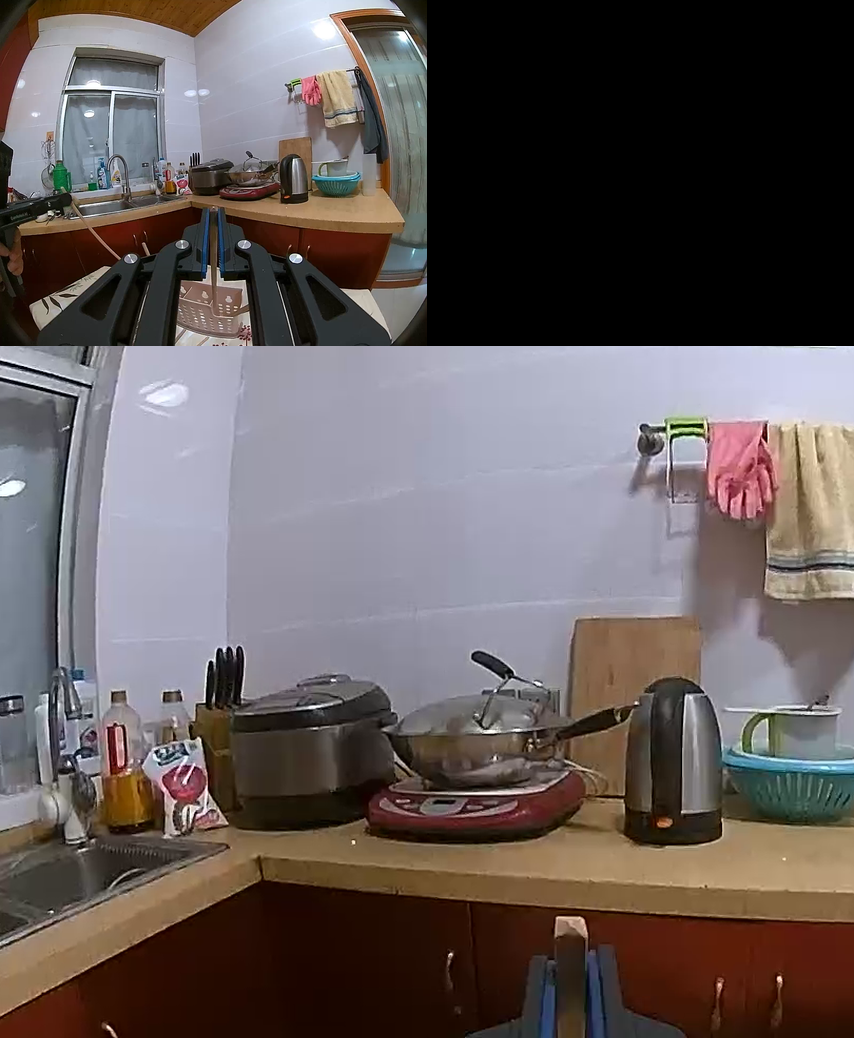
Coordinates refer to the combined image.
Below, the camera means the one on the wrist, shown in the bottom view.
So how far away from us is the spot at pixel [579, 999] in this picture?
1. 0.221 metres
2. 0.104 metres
2
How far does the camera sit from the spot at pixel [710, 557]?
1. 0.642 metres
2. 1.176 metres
2
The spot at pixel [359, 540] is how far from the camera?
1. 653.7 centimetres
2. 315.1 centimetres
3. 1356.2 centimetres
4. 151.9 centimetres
4
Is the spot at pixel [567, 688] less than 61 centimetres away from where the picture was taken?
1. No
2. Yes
1
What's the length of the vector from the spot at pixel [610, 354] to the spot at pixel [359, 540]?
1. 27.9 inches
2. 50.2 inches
1
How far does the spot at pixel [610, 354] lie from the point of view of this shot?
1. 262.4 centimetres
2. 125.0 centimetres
2
